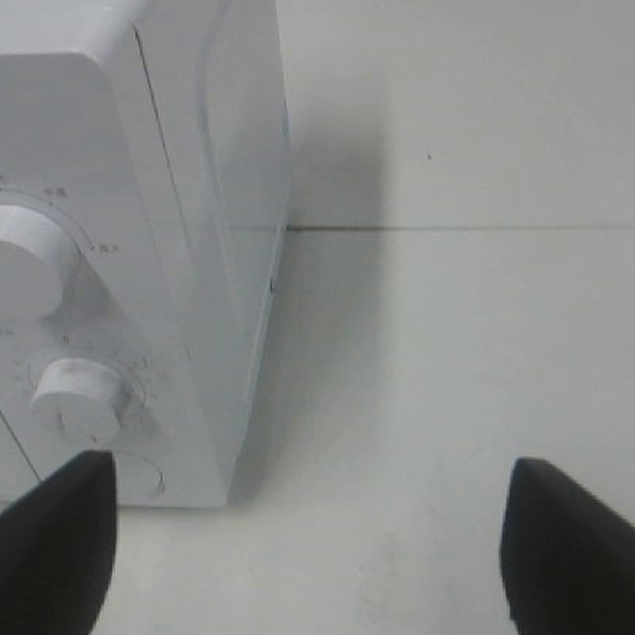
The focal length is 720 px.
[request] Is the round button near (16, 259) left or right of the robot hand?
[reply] Left
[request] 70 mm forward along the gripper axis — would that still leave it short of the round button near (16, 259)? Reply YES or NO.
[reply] YES
